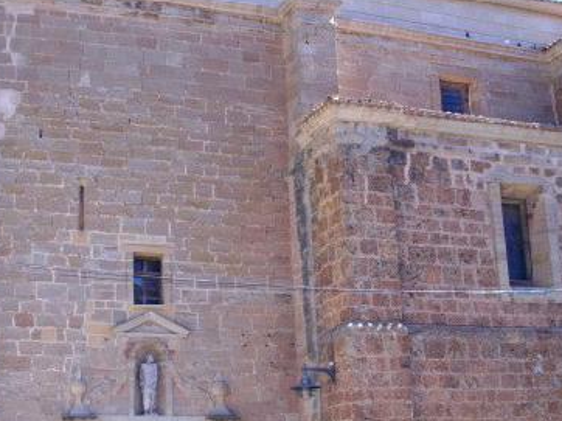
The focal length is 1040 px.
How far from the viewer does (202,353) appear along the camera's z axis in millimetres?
16543

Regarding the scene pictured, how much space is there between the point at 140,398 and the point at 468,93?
902cm

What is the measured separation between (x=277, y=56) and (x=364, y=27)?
6.12ft

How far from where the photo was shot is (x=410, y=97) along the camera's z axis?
19602 mm

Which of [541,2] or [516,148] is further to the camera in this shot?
[541,2]

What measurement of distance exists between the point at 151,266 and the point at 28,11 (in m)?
4.66

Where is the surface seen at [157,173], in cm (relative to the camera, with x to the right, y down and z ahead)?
(-204, -61, 1713)

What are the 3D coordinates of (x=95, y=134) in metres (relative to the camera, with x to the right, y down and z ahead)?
(-3.02, -1.24, 16.88)

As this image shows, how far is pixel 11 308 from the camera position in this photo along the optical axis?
1557 cm

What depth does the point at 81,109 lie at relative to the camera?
16915 millimetres

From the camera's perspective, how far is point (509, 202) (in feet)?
59.2

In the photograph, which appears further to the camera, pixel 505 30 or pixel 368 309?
pixel 505 30

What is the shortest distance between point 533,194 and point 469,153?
147cm

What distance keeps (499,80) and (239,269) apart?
702 cm

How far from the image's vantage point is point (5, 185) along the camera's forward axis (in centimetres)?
1609

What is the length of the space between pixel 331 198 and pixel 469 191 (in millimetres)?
2447

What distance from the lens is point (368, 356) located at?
15.3m

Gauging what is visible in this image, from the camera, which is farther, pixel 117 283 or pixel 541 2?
pixel 541 2

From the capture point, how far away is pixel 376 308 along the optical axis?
15.6 metres

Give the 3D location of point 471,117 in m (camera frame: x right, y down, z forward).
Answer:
(3.12, -1.53, 17.30)

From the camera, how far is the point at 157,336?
1629 centimetres
